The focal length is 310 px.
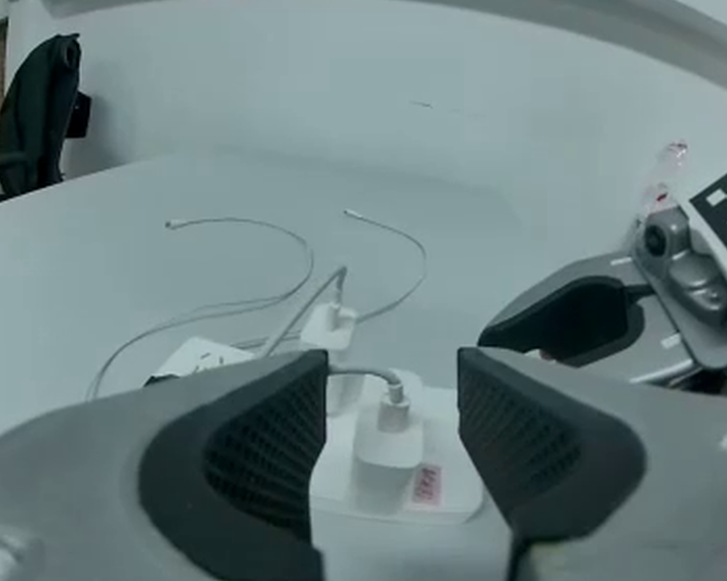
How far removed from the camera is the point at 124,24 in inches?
40.40

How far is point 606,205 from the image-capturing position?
3.090ft

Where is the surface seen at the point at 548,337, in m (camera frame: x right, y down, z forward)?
(0.125, 0.037, 0.200)

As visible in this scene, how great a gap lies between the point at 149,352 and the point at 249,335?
94 millimetres

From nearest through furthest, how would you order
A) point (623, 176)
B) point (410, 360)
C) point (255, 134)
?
point (410, 360) < point (623, 176) < point (255, 134)

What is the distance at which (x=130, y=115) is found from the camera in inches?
50.47

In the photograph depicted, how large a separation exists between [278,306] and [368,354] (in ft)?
0.378

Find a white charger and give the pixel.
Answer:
(393, 429)

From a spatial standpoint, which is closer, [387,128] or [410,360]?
[410,360]

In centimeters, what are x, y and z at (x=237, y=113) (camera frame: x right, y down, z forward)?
(-54.7, -70.2, 113.1)

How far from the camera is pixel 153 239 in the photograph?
430 millimetres

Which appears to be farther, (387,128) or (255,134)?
(255,134)

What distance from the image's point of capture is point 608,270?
6.53 inches

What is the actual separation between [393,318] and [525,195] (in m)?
0.924

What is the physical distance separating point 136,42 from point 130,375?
1746mm

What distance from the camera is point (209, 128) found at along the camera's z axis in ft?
3.932

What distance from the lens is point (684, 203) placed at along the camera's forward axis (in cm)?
11.7

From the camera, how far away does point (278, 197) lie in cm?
64.5
